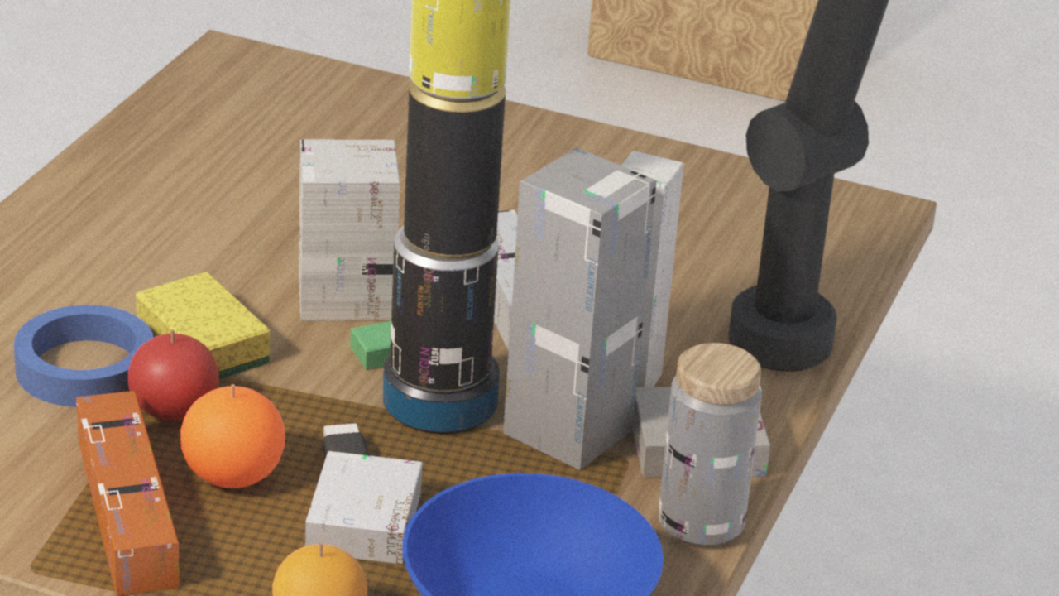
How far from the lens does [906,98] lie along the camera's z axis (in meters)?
3.697

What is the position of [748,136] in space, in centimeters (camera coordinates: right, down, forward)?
(16.2, -11.9, 187.5)

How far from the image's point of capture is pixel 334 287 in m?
1.947

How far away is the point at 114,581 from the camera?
1665 mm

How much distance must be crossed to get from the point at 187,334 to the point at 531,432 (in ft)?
0.881

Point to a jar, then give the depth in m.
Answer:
(710, 444), 1.695 m

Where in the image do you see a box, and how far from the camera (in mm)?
(347, 228), 1920 mm

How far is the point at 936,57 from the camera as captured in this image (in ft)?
12.523

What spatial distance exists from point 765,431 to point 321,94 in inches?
25.43

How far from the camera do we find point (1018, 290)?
3254 millimetres

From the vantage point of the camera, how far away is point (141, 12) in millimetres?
3786

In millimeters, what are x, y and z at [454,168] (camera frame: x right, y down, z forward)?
(-51, -88, 1729)

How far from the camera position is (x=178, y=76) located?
2295 mm

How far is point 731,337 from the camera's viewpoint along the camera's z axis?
1956mm

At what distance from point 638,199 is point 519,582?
27.2 cm

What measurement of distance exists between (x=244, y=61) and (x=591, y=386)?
2.248ft

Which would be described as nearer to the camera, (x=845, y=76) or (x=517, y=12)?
(x=845, y=76)

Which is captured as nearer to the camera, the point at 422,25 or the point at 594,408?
the point at 422,25

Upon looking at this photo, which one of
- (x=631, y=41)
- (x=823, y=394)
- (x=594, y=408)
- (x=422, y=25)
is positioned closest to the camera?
(x=422, y=25)
